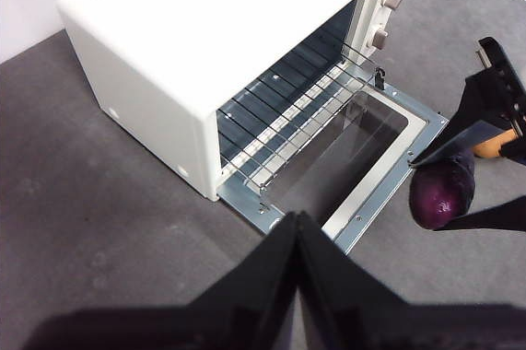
<question>vertical offset, wrist-cam image, gripper line to the oven
In inches, please.</question>
<answer>2.1 up</answer>
<question>if the hand moves 5.3 in straight ahead, does it still fall short of the eggplant
Yes or no?</question>
<answer>yes</answer>
<question>Compared with the jaws, is the oven on the left or the right?</question>
<answer>left</answer>
